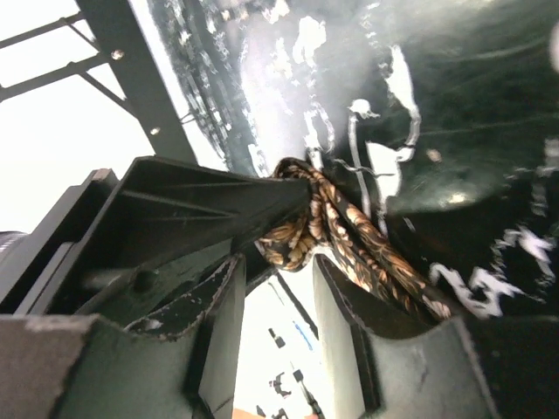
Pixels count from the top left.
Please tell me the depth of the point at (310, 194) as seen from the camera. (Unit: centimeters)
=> Maybe 15.1 cm.
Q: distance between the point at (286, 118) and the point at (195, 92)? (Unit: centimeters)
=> 24.4 cm or so.
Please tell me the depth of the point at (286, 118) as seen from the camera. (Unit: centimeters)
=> 16.0 cm from the camera.
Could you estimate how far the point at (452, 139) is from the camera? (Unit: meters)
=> 0.074 m from the camera.
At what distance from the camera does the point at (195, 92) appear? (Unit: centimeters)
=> Close to 36.7 cm.
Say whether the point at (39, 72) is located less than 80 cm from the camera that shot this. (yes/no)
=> Yes.
